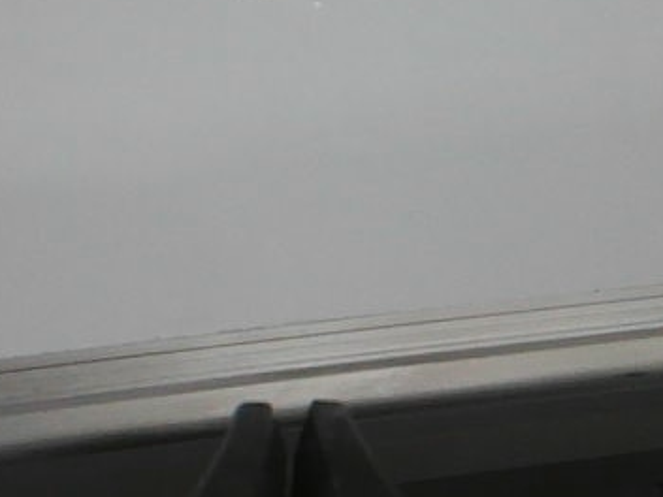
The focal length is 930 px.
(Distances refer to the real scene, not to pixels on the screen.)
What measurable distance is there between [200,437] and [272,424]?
79 mm

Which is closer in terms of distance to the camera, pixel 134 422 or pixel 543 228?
pixel 134 422

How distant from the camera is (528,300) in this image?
0.207 meters

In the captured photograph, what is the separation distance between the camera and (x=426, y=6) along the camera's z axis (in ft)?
0.693

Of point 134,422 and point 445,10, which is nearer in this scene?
point 134,422

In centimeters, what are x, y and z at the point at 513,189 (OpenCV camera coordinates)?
(4.1, -1.3, 21.0)

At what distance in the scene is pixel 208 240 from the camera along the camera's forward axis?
0.652 ft

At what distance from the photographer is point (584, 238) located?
0.211 m

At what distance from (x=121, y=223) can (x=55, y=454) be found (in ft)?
0.162

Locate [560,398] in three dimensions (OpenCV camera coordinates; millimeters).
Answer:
(49, 32, 206)

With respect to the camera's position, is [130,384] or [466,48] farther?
[466,48]

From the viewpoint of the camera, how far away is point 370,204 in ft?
0.672

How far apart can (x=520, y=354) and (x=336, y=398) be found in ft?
0.138

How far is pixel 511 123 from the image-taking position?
21.1cm

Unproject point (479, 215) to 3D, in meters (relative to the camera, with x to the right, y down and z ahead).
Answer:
(0.033, -0.007, 0.208)

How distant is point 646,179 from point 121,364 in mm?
123

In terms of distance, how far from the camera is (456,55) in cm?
21.1

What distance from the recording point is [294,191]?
20.3 centimetres

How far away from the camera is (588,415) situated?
21.3 cm

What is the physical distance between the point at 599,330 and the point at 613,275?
1.4 cm

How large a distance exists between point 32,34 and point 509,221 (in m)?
0.113
